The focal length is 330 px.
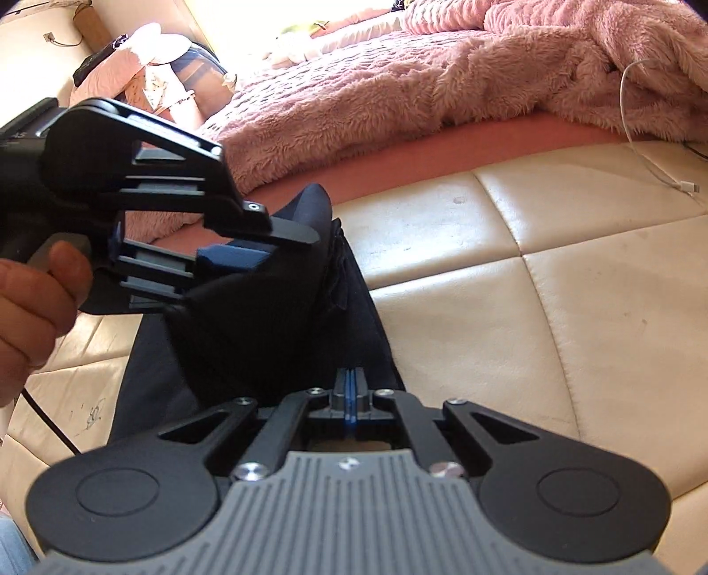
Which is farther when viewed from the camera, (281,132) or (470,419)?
(281,132)

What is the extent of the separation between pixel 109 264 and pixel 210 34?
2343 millimetres

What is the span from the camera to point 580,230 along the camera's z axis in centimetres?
19.3

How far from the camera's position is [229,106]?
4.602 feet

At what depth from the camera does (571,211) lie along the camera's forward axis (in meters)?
0.209

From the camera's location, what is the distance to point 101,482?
4.1 cm

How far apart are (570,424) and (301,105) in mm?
438

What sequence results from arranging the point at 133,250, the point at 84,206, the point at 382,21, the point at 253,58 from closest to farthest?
the point at 84,206, the point at 133,250, the point at 382,21, the point at 253,58

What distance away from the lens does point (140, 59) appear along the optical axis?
3.688ft

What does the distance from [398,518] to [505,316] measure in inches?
6.25

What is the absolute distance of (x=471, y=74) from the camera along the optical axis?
30.1 centimetres

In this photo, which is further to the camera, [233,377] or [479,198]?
[479,198]

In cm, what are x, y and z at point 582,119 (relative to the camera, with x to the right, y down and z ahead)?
(26.9, -20.6, 27.3)

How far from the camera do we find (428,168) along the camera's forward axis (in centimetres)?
33.1

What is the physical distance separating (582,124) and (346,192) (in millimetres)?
300

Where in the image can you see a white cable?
(687, 186)

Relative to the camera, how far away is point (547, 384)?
0.463 feet

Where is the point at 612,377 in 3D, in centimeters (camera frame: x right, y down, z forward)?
(13.1, 4.1, 12.5)
